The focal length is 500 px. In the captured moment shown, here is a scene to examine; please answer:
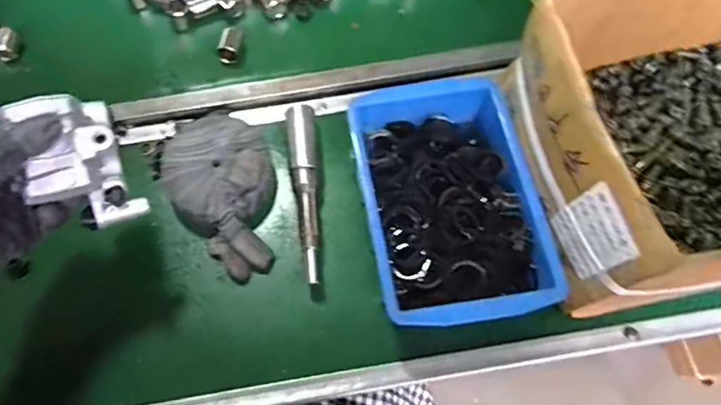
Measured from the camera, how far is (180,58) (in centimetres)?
53.6

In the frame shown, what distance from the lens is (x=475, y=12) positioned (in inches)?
23.24

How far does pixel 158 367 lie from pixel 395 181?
0.849 feet

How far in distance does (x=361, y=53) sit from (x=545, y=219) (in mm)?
283

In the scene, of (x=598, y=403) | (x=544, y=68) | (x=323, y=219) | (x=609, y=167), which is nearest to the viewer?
(x=609, y=167)

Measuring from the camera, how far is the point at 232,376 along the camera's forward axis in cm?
41.4

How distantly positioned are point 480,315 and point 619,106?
0.253 m

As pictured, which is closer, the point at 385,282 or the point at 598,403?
the point at 385,282

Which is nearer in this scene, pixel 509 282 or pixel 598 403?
pixel 509 282

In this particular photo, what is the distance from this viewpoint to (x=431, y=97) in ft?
1.524

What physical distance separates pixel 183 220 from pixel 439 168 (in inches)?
9.30

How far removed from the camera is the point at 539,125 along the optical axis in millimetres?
399

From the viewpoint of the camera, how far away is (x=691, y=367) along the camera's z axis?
1.103 metres

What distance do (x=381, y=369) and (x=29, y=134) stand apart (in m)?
0.316

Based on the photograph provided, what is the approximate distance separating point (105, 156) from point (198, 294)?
15.0 centimetres

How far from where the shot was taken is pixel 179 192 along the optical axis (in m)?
0.440

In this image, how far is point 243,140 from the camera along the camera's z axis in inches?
18.04

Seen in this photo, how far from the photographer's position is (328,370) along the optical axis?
0.416 meters

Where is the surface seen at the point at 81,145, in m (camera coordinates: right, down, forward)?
(-0.197, -0.040, 0.331)

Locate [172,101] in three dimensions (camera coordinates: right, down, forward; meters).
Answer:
(-0.192, -0.103, 0.489)

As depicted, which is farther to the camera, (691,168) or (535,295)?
(691,168)

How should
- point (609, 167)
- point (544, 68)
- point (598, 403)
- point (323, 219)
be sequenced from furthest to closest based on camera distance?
point (598, 403)
point (323, 219)
point (544, 68)
point (609, 167)

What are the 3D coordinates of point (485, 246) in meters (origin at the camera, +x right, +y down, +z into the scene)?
(0.101, 0.036, 0.426)
